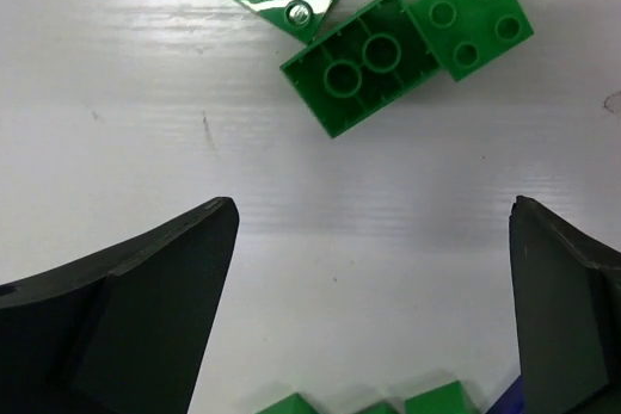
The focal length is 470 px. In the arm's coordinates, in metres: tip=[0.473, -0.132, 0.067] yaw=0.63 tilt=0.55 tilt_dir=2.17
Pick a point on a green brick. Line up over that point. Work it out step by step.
Green brick: pixel (472, 18)
Where the gripper would land: (358, 160)
Gap right in the image: about 0.038 m
Gap up in the image: about 0.058 m
Image right, in the arm's axes = (cos(yaw), sin(yaw)) = (cos(0.63), sin(0.63)) = (0.808, 0.589)
Image up, in the arm's axes = (-sin(yaw), cos(yaw)) = (-0.589, 0.808)
Move = gap right * image right + gap up * image up = 0.038 * (0.808, 0.589) + 0.058 * (-0.589, 0.808) = (-0.003, 0.069) m
New position = tip + move = (0.473, -0.132) + (-0.003, 0.069) = (0.470, -0.063) m
Distance to move = sqrt((-0.003)^2 + 0.069^2) = 0.069 m
Lined up already (within 0.02 m)? 0.069 >= 0.02, so no
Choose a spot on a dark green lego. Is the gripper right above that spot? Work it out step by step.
Dark green lego: pixel (376, 56)
Where the gripper would land: (358, 160)
Gap right in the image: about 0.007 m
Gap up in the image: about 0.045 m
Image right, in the arm's axes = (cos(yaw), sin(yaw)) = (cos(0.63), sin(0.63)) = (0.808, 0.589)
Image up, in the arm's axes = (-sin(yaw), cos(yaw)) = (-0.589, 0.808)
Move = gap right * image right + gap up * image up = 0.007 * (0.808, 0.589) + 0.045 * (-0.589, 0.808) = (-0.021, 0.040) m
New position = tip + move = (0.473, -0.132) + (-0.021, 0.040) = (0.452, -0.092) m
Distance to move = sqrt((-0.021)^2 + 0.040^2) = 0.045 m
Lined up (within 0.02 m)? 0.045 >= 0.02, so no
